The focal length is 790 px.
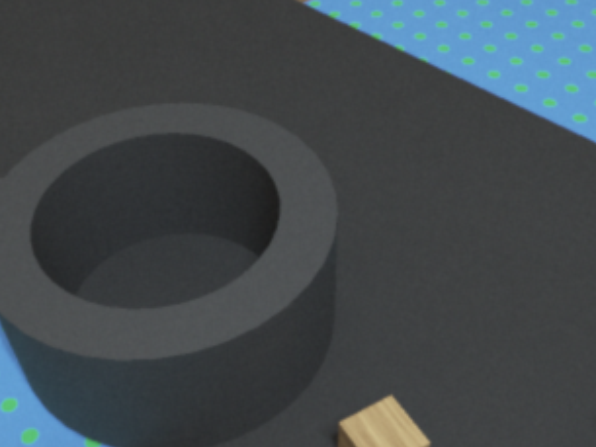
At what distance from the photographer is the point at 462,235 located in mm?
292

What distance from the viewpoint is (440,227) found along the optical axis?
0.295 m

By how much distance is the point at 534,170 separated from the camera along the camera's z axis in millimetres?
316

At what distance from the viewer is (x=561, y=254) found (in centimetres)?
28.5

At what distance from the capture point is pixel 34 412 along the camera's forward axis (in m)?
0.243

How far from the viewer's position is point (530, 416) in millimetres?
239

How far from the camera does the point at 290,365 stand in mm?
227

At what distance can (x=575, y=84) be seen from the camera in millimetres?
360
